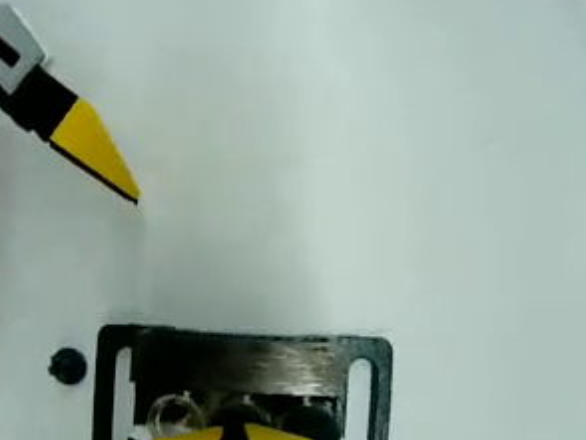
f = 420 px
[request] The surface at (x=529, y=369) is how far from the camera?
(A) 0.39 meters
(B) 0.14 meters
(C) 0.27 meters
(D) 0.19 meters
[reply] D
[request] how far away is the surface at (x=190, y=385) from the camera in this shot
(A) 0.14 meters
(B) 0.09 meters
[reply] A
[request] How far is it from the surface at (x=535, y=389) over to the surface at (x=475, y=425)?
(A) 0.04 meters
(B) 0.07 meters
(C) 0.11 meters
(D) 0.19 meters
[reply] A
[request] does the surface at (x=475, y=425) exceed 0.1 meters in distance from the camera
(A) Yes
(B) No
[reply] A
